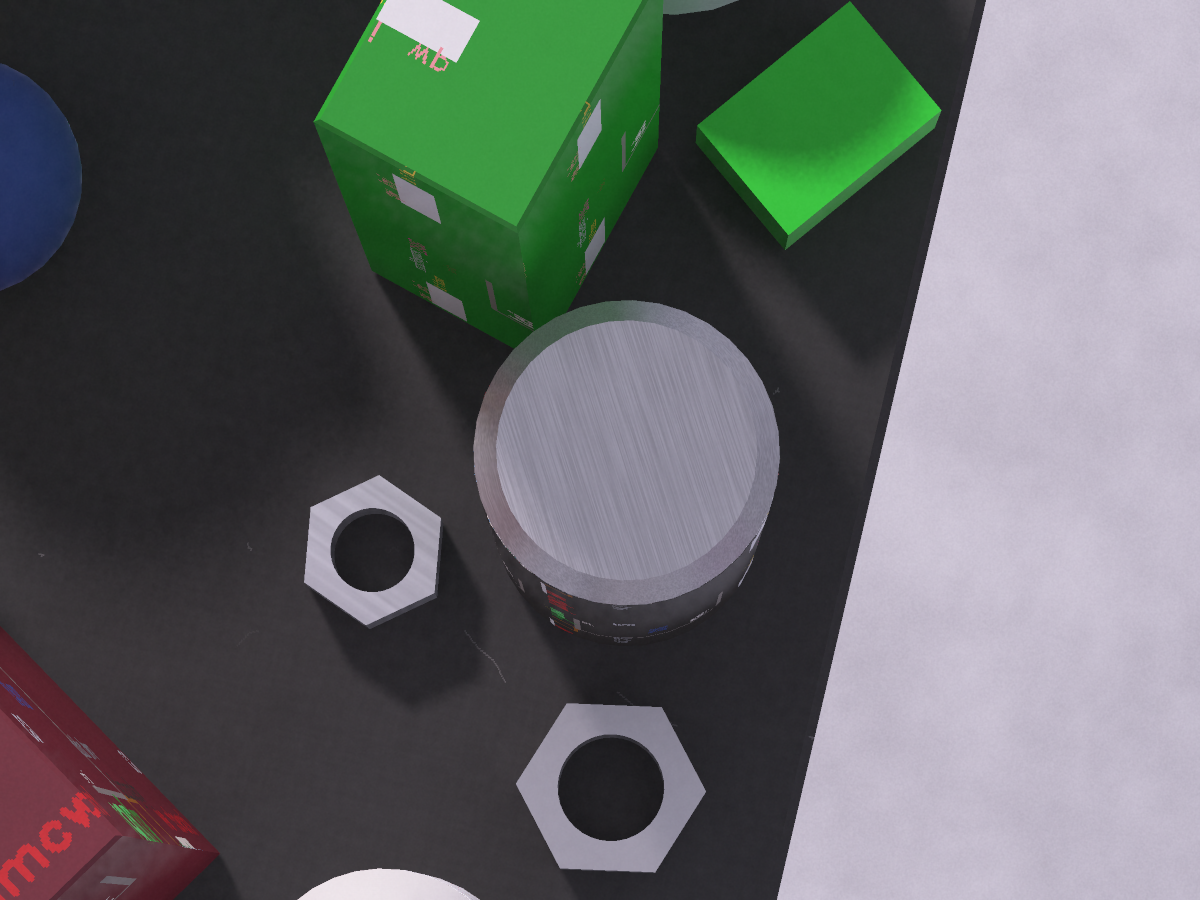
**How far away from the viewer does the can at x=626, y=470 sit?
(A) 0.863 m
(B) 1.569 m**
A

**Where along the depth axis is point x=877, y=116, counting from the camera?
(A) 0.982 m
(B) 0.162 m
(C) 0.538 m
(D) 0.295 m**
A

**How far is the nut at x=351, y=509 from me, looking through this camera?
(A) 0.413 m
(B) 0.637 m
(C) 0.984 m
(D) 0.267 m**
C

